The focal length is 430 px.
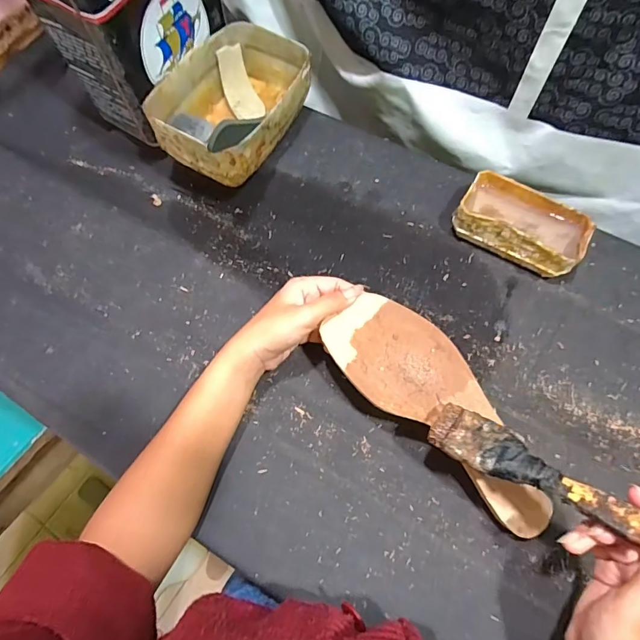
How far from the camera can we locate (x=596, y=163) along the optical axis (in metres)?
0.61

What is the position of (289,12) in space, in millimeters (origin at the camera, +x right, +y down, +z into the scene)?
(-49, -499, 690)

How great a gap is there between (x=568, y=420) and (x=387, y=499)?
0.647 ft

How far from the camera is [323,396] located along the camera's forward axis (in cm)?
39.5

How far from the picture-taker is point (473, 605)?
0.33 m

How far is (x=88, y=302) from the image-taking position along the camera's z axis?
44.1 cm

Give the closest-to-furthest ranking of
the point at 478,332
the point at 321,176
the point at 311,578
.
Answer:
the point at 311,578 → the point at 478,332 → the point at 321,176

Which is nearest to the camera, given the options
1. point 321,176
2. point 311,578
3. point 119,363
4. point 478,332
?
point 311,578

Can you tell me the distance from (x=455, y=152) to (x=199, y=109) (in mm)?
391

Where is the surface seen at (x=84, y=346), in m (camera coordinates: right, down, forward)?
(-0.232, 0.026, 0.419)

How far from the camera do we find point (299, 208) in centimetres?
50.2

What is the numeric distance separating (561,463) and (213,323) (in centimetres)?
34.4

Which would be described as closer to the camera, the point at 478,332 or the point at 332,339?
the point at 332,339

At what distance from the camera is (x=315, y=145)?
50.9 centimetres

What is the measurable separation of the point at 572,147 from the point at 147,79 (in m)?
0.56

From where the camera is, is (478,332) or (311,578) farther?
(478,332)

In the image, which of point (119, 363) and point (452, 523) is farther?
point (119, 363)

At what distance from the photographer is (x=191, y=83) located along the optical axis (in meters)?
0.49

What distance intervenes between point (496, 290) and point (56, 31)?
0.52 metres

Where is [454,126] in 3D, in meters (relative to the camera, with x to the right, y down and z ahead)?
(0.204, -0.294, 0.647)

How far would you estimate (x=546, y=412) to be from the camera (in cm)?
40.8

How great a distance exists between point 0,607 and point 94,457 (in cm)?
14.5

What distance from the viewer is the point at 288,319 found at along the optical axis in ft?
1.12
